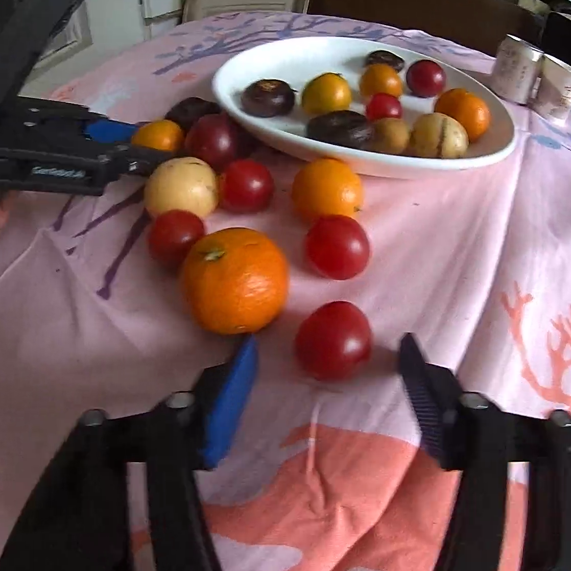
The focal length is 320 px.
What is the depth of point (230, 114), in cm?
17.3
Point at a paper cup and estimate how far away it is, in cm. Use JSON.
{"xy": [563, 86], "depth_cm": 27.0}
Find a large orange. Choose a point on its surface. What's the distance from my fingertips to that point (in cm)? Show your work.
Where the fingertips would meet: at (331, 347), depth ≈ 12.9 cm
Large orange: at (234, 277), depth ≈ 11.0 cm
Forward = object depth - fingertip depth = 11.0 - 12.9 = -1.9 cm
Right of the fingertips ≈ -3.5 cm
Down from the fingertips ≈ -3.0 cm
Distance = sqrt(forward^2 + right^2 + down^2) = sqrt((-1.9)^2 + (-3.5)^2 + (-3.0)^2) = 5.0 cm
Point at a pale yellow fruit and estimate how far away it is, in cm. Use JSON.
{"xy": [183, 183], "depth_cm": 14.8}
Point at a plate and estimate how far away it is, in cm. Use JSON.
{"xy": [296, 61], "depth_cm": 28.5}
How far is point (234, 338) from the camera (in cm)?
12.8
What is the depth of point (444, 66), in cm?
28.7
